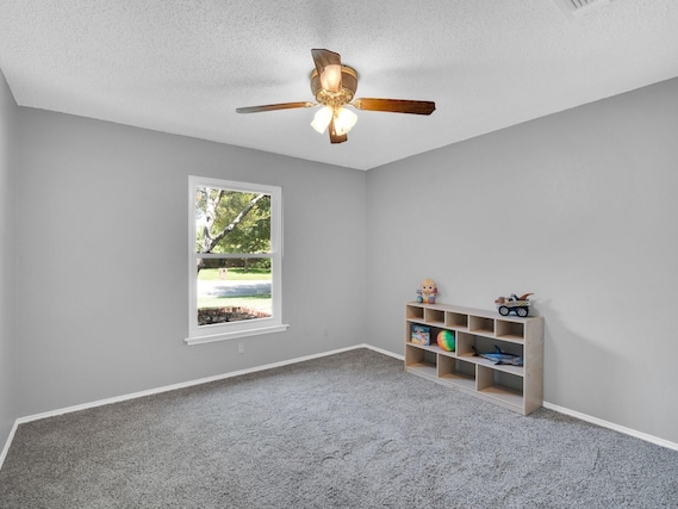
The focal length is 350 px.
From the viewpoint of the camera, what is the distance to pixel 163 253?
10.7ft

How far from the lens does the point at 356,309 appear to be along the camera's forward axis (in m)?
4.76

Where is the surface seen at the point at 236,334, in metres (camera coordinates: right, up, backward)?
(-1.10, -0.85, -3.68)

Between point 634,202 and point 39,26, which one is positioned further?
point 634,202

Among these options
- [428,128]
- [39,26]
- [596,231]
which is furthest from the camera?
[428,128]

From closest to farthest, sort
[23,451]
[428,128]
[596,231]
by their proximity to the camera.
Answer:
[23,451] < [596,231] < [428,128]

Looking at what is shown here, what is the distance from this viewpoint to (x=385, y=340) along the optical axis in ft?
14.9

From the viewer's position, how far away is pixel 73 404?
2805mm

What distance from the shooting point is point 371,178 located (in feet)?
15.6

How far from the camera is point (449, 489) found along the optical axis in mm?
1949

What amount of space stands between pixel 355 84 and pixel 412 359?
2920 mm

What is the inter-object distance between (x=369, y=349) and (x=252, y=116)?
10.6ft

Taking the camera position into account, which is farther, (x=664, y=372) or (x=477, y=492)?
(x=664, y=372)

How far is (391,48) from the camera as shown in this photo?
6.56 feet

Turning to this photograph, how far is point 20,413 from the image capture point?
260 centimetres

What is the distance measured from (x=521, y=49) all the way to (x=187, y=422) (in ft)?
11.0

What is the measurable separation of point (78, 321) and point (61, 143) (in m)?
1.47

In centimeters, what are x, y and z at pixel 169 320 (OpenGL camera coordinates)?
(-163, -63, -329)

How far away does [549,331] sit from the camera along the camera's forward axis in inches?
118

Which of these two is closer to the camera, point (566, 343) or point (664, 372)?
point (664, 372)

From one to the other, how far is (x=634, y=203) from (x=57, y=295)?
446cm

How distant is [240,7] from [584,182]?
274cm

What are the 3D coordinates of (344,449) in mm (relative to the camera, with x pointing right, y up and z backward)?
(37, -1301, -2316)
